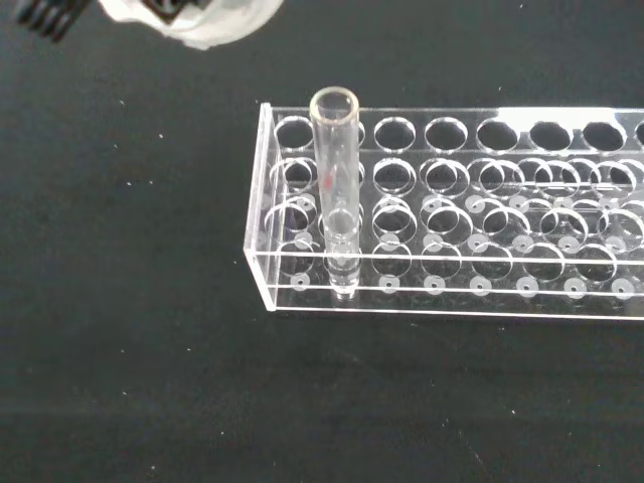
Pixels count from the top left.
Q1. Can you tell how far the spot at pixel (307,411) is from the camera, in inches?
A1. Approx. 11.9 inches.

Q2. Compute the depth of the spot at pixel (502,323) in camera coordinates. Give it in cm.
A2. Approx. 31.8 centimeters.

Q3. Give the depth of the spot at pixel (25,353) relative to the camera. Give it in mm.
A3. Approx. 320 millimeters.

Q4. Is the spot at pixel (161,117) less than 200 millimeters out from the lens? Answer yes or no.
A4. No.

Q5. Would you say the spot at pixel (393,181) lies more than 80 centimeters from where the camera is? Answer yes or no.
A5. No.

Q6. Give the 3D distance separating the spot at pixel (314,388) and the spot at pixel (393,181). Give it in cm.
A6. Approx. 11.0 centimeters.

